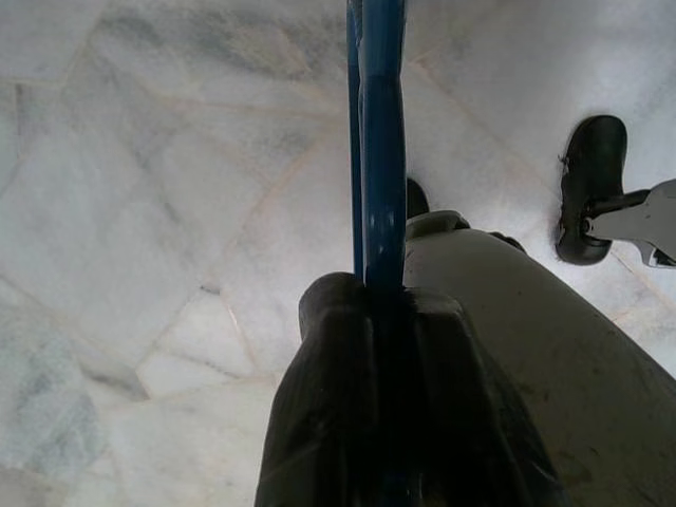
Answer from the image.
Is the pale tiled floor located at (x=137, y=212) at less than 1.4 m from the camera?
yes
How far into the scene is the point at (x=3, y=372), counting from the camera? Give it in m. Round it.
0.75
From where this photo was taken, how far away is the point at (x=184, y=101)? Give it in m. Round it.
0.58
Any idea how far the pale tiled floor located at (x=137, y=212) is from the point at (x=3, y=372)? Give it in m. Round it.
0.42
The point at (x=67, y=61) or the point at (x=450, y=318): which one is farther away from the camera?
point at (x=67, y=61)
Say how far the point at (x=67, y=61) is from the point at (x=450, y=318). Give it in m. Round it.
0.70
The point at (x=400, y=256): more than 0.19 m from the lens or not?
no
